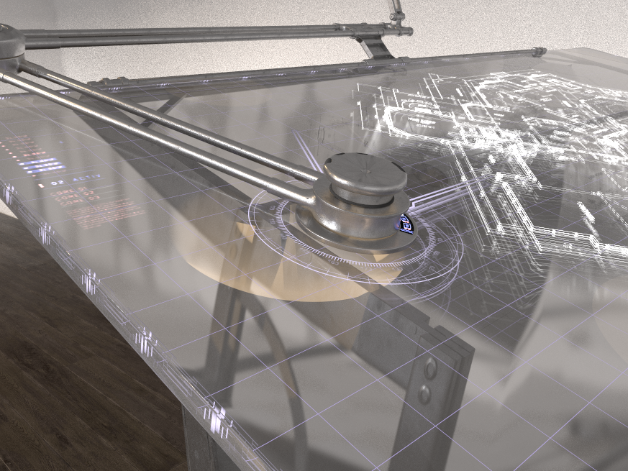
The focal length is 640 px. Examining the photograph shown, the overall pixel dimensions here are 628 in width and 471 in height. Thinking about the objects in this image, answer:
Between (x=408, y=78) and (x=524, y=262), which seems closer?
(x=524, y=262)

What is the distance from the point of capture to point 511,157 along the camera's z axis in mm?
1023

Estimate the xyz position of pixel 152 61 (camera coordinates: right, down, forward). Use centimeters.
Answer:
(-148, -159, 570)

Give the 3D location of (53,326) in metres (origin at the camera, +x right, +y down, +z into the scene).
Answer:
(-1.02, 0.36, 2.50)

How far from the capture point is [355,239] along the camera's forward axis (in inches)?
26.9

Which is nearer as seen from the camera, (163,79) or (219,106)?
(219,106)

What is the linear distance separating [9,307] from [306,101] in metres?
2.16

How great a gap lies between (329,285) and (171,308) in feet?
0.50

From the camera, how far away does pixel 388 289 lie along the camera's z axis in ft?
2.03

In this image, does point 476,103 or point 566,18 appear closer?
point 476,103

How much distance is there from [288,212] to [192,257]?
6.0 inches

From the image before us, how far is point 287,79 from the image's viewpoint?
4.08 ft

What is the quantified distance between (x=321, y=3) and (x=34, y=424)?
3.13m

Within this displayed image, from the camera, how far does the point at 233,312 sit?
55cm

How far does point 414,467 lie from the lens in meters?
0.43

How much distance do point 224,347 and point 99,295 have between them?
0.13 metres

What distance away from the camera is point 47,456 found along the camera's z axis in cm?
165

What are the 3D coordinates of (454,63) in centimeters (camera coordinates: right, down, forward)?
(36, -44, 162)

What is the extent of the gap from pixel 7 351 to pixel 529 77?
6.45 feet

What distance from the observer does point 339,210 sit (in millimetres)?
671

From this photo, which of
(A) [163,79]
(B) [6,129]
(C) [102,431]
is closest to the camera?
(B) [6,129]

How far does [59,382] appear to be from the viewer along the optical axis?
80.1 inches

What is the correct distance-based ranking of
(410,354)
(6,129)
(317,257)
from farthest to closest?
(6,129) → (317,257) → (410,354)
